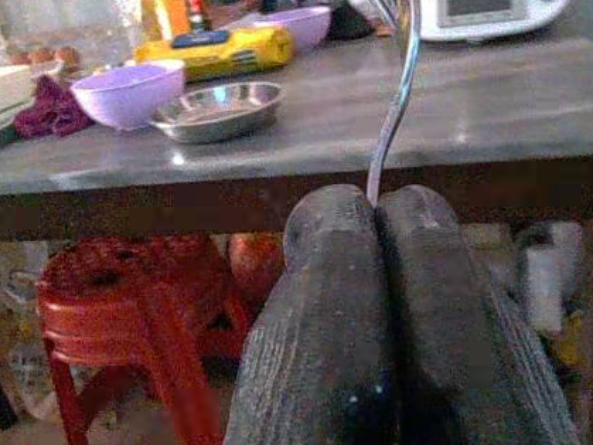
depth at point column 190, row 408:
93.9cm
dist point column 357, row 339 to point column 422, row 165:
46.7cm
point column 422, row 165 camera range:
51.2cm
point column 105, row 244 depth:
101.5cm
